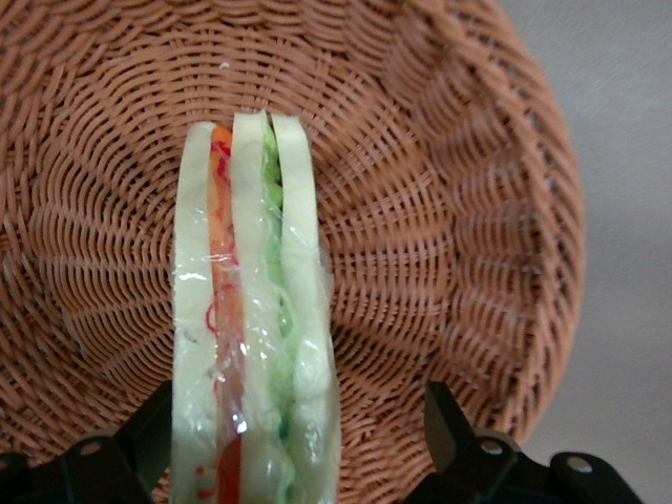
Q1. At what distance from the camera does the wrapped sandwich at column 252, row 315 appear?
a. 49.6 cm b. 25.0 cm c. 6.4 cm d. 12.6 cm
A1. d.

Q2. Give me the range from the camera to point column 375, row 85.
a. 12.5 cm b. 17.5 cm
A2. b.

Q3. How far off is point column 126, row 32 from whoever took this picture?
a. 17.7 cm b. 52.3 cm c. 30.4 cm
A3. a.

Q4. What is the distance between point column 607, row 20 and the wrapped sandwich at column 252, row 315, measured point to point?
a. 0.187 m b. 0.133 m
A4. a.

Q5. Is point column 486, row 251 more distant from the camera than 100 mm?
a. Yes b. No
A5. a.

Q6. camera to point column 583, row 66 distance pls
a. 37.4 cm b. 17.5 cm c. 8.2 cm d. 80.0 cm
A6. b.

